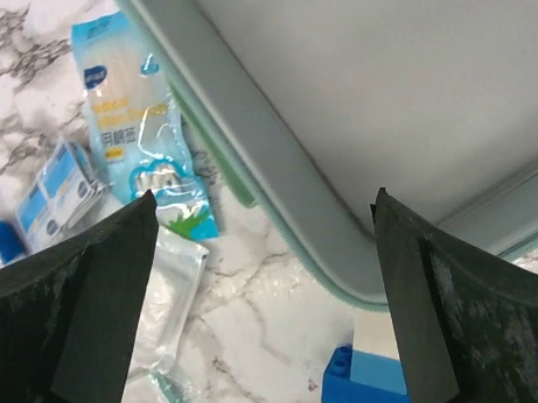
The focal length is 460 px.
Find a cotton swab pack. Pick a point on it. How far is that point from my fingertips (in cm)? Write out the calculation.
Where the fingertips would meet: at (264, 206), depth ≈ 14.9 cm
Cotton swab pack: at (138, 146), depth ≈ 31.6 cm
Forward = object depth - fingertip depth = 31.6 - 14.9 = 16.7 cm
Right of the fingertips ≈ -9.4 cm
Down from the fingertips ≈ -1.9 cm
Straight-line distance = √(forward² + right² + down²) = √(16.7² + (-9.4)² + (-1.9)²) = 19.3 cm
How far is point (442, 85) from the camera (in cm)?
25.8
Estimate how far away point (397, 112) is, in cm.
27.0
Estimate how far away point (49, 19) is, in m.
0.357
